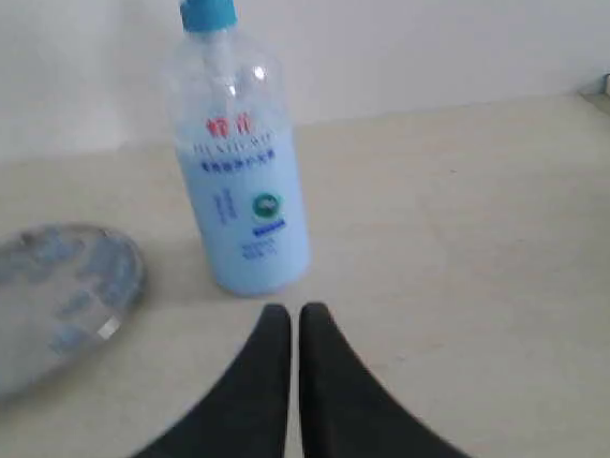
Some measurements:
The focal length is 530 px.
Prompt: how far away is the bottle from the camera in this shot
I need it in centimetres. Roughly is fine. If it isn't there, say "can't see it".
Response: 36 centimetres

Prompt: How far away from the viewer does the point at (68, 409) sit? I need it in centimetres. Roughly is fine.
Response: 37 centimetres

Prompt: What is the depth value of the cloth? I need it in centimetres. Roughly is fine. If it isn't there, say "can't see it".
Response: can't see it

